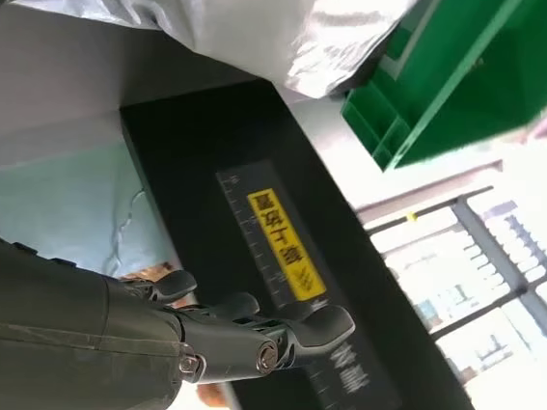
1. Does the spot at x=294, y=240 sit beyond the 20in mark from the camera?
no
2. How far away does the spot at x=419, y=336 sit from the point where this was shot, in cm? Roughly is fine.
32cm
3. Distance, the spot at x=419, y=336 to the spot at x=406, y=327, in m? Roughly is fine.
0.01m
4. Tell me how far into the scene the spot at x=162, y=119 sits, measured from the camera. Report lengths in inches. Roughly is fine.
14in
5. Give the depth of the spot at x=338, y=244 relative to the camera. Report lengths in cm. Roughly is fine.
34cm
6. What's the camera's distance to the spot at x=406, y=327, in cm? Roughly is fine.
32cm
